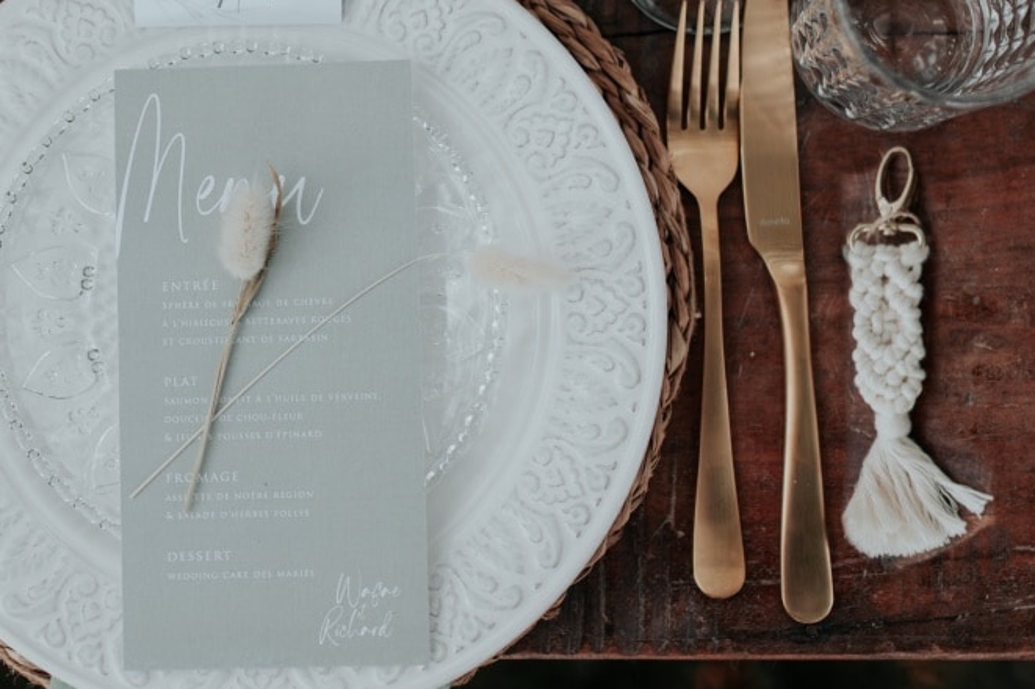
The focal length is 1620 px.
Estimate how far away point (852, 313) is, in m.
0.579
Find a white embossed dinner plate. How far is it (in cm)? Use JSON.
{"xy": [49, 315], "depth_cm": 55.6}
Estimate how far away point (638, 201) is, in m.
0.543
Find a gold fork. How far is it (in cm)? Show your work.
Location: (706, 182)
Endpoints: (702, 7), (717, 595)
Apparent size = √((717 − 702)² + (595 − 7)²) = 588 px
Physical size ≈ 20.9 cm
Depth = focal length × physical size ÷ apparent size = 1620 × 20.9 ÷ 588 = 57.6 cm
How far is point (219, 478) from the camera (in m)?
0.548
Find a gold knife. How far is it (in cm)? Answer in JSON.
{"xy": [788, 282], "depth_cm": 57.1}
